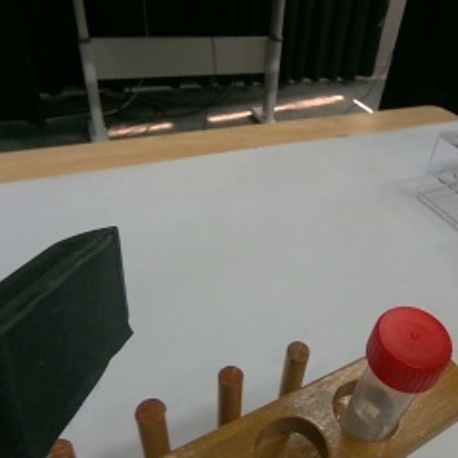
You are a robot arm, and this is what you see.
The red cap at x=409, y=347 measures 2.0 centimetres across.
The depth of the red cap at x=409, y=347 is 10.9 centimetres.
